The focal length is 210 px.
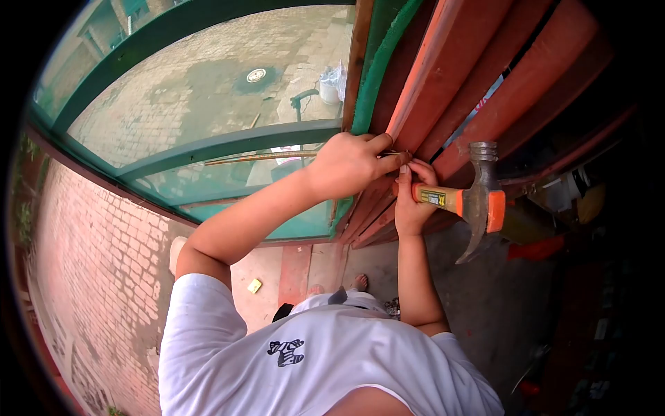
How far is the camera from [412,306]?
338 millimetres

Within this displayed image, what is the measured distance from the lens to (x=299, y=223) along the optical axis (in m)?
0.980

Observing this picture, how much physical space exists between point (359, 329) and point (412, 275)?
152 mm

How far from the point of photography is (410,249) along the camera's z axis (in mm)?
340

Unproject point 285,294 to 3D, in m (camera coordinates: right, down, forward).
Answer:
(-0.343, 0.554, 1.389)

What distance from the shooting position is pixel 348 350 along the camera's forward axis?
20.1 centimetres

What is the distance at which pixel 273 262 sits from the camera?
58.56 inches

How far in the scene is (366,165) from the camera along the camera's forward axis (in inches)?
9.59

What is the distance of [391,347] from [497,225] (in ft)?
0.588

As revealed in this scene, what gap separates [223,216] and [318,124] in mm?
186

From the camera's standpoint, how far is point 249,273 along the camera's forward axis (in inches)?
57.44

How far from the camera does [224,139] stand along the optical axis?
0.896 ft

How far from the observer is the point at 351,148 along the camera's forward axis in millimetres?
247

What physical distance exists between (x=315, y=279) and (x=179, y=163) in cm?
131.4

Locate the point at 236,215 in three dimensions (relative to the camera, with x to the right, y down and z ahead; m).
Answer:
(-0.131, 0.001, 0.263)

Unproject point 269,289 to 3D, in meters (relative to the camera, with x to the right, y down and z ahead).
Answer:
(-0.471, 0.534, 1.431)
